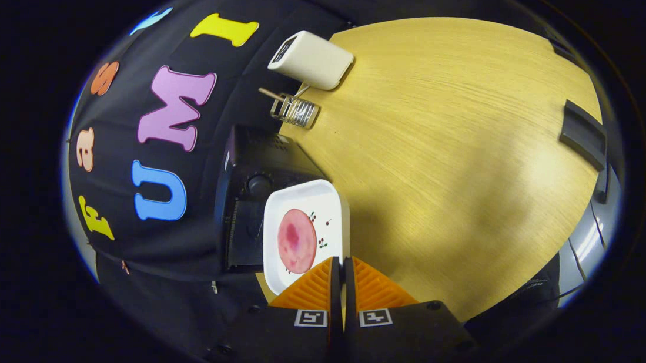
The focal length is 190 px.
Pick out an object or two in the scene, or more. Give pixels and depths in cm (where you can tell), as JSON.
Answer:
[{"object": "white square plate", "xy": [331, 207]}, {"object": "cream-white box", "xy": [312, 60], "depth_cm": 34.2}, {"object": "small wire rack", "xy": [295, 111]}, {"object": "black toaster oven", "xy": [251, 207], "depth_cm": 31.3}]

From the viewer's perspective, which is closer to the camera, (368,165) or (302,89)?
(368,165)

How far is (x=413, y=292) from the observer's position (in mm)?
188

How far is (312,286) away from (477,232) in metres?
0.178

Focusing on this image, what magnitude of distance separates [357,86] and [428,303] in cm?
44.0

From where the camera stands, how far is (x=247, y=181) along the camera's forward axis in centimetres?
28.0

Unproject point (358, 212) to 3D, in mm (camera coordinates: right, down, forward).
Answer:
(56, 58, 299)

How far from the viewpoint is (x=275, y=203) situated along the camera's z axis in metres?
0.250

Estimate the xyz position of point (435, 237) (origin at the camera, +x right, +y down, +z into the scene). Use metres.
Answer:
(0.130, 0.077, 0.190)

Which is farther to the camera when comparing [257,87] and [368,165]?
[257,87]

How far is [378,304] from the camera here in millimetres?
76

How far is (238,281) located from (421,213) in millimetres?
1156

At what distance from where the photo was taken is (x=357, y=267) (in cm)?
12.2

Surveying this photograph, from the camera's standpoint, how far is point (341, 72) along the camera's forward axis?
0.386 metres

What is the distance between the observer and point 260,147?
0.351 m

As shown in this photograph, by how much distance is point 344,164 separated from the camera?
0.354 metres

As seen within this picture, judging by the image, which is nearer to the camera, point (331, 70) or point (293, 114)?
point (331, 70)

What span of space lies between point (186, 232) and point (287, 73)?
3.145ft
